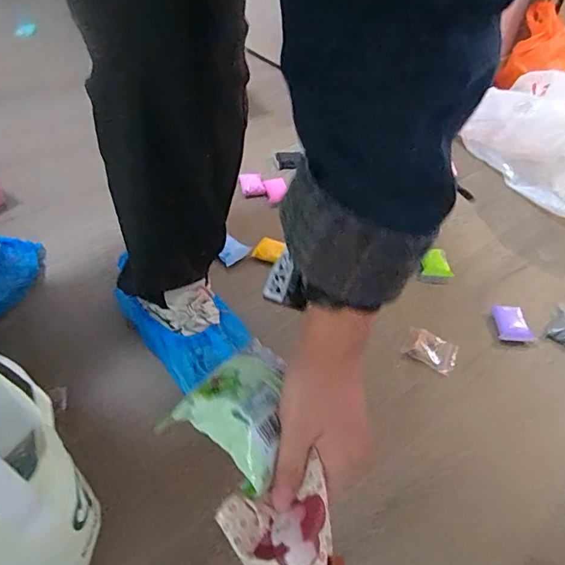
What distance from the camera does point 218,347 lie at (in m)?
0.575

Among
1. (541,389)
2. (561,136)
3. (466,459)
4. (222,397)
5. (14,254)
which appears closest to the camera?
(222,397)

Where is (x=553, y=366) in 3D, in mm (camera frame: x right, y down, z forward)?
(385, 120, 654)

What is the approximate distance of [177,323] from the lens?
0.562 meters

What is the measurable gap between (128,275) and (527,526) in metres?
0.541

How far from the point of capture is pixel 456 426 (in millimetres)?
600

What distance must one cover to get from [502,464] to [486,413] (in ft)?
0.217

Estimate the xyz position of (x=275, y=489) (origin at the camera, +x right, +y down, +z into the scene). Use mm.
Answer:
(-4, 132, 294)

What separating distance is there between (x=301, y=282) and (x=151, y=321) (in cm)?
31.3

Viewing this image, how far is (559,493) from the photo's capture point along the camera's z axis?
53.8 cm

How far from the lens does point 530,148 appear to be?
2.876ft

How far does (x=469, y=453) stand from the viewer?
1.890 ft

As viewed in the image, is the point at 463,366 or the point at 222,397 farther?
the point at 463,366

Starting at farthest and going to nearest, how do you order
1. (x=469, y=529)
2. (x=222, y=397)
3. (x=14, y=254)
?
(x=14, y=254), (x=469, y=529), (x=222, y=397)

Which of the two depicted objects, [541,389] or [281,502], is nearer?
[281,502]

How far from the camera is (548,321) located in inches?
27.51

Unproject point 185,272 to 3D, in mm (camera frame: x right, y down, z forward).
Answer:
(-113, -11, 536)

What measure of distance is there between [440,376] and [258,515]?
430mm

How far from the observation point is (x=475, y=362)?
0.661m

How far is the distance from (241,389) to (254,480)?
0.059m

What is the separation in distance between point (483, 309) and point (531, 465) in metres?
0.241

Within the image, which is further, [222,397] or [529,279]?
[529,279]

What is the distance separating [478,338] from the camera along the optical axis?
68.9 cm
